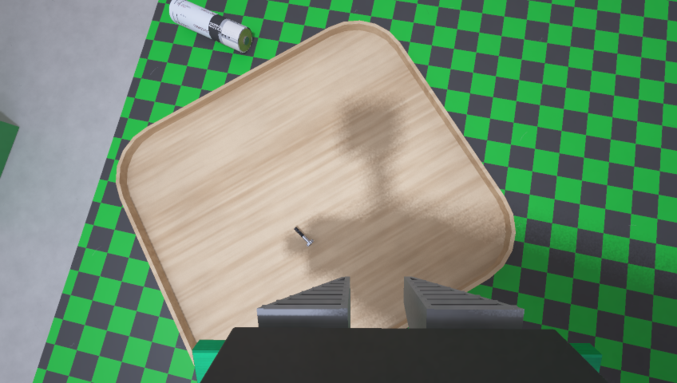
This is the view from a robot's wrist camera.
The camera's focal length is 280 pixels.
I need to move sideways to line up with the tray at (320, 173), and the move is 3.9 cm to the left.
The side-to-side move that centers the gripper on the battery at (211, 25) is 13.4 cm to the left.
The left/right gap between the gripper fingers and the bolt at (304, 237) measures 5.0 cm to the left.
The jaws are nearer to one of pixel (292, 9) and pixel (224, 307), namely pixel (224, 307).
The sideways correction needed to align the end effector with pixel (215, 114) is 13.2 cm to the left.
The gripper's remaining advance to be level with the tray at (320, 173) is 10.1 cm.
